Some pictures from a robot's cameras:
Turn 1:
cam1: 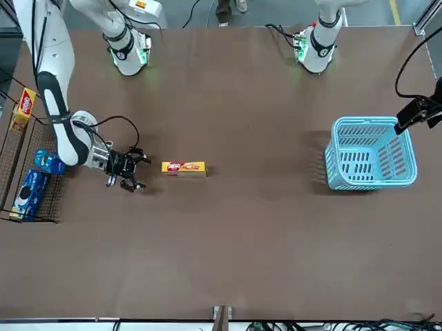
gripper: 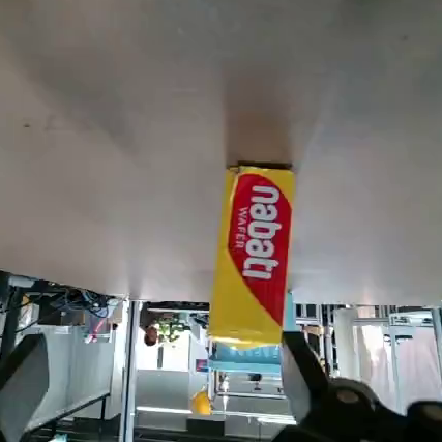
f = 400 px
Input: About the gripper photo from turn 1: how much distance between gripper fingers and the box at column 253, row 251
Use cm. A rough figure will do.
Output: 7 cm
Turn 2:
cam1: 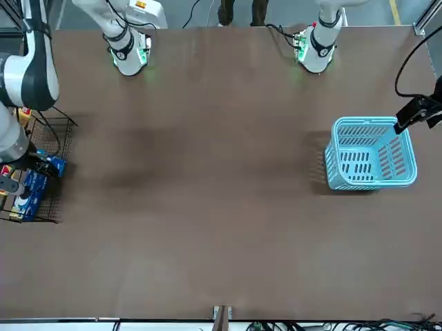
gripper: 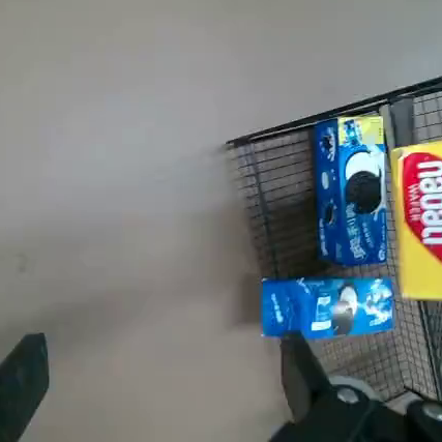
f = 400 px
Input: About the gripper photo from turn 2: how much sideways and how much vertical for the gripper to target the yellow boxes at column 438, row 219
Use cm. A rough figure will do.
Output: right by 15 cm; up by 3 cm
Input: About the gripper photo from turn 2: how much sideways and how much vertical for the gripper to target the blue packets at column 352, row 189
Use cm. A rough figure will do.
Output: right by 20 cm; up by 3 cm
